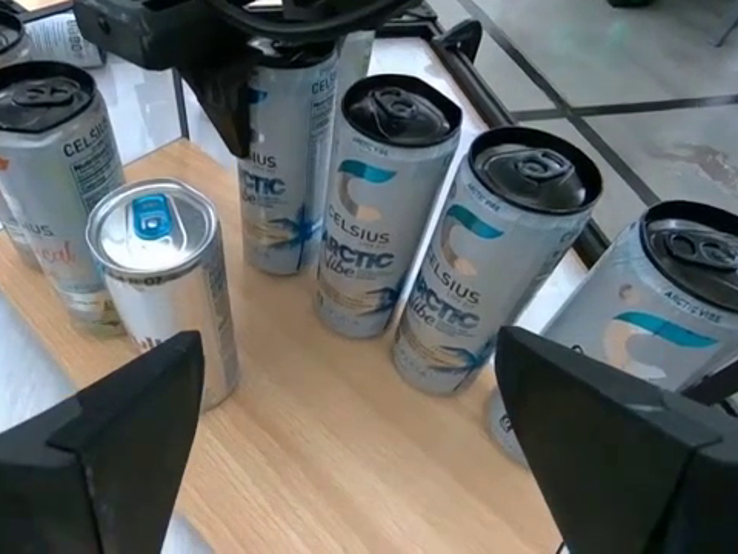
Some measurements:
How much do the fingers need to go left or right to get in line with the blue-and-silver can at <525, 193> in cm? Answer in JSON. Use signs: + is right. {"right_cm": 7.5}
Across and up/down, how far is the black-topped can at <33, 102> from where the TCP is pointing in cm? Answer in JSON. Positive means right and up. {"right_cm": -12.5, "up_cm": 5.0}
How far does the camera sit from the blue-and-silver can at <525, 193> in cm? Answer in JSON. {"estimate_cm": 19.3}
